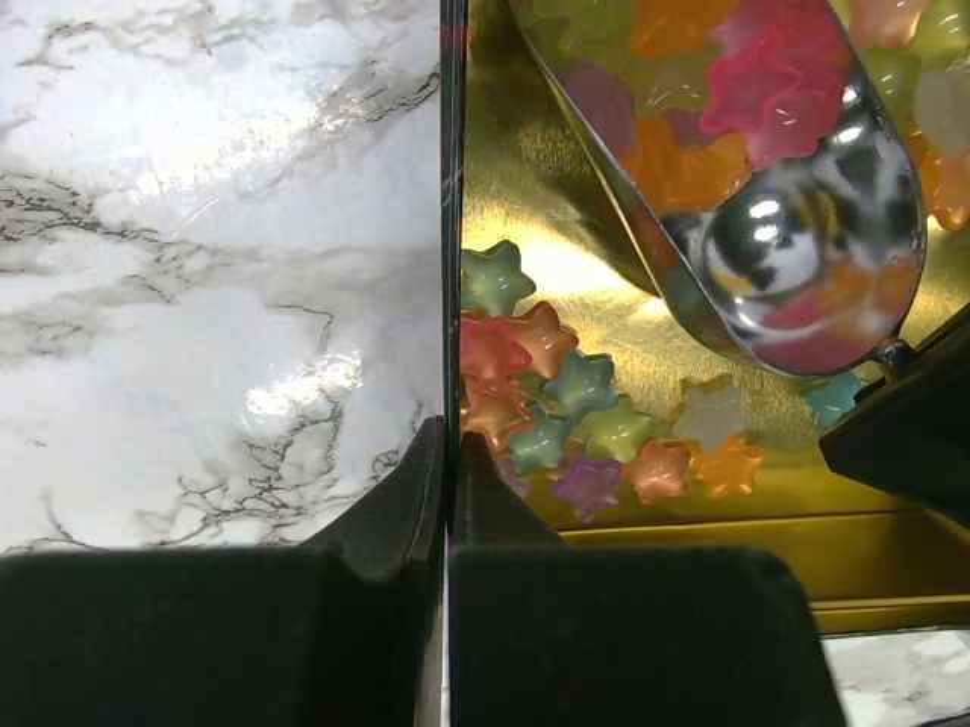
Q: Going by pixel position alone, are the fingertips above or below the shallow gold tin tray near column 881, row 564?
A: above
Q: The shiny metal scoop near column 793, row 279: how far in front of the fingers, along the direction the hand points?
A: approximately 2.3 centimeters
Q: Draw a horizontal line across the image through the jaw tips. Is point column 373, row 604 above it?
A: no
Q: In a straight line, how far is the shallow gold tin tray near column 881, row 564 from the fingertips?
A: approximately 13.2 centimeters
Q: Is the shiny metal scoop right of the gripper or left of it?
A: right
